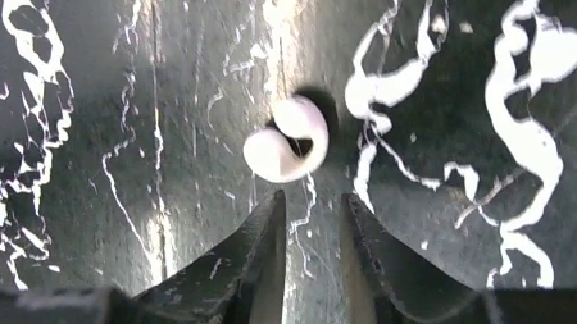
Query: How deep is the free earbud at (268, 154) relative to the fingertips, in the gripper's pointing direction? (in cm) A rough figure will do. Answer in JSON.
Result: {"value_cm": 2}
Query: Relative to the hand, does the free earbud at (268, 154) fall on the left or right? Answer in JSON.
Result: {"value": "left"}
